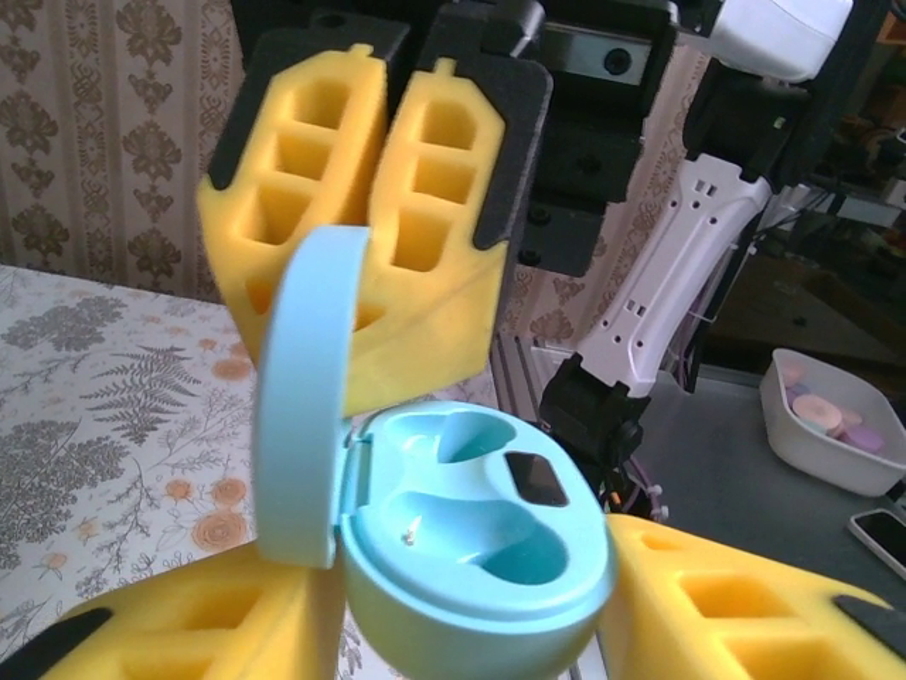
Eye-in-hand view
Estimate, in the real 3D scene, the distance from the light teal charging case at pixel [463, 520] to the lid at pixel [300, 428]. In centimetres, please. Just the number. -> 3.1
